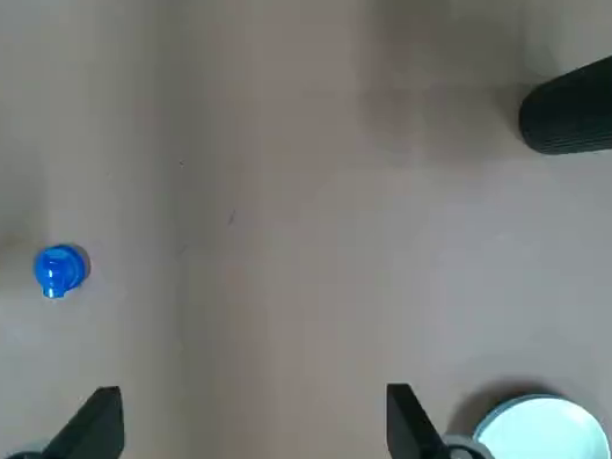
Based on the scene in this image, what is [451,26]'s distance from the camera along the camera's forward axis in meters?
0.59

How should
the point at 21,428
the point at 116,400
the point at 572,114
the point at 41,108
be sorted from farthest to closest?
1. the point at 21,428
2. the point at 41,108
3. the point at 572,114
4. the point at 116,400

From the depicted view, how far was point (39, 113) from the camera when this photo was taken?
58.0cm

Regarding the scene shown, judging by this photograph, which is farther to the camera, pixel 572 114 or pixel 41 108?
pixel 41 108

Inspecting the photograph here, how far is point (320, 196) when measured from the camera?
608 millimetres

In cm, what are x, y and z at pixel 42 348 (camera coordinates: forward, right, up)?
(60.9, -37.1, -16.7)

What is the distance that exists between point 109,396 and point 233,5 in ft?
1.86

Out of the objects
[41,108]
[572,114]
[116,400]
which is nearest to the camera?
[116,400]

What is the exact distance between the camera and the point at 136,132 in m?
0.59

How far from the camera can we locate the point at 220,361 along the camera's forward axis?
0.62 metres

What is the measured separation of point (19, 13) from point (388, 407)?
680 millimetres

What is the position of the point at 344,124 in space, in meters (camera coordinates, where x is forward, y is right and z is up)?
(0.601, 0.051, 0.140)

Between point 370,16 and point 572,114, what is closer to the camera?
point 572,114

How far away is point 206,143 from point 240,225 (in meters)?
0.12

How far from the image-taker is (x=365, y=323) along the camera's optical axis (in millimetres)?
627

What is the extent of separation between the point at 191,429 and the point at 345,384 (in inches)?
9.02

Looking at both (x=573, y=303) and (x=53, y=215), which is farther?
(x=573, y=303)

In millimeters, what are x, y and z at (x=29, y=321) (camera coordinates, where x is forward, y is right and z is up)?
(605, -387, -129)

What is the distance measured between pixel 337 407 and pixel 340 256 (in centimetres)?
21.6

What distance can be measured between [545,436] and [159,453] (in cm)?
54.9

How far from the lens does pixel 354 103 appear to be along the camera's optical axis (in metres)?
0.60

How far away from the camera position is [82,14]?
571 mm

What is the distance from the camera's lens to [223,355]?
62.2 centimetres
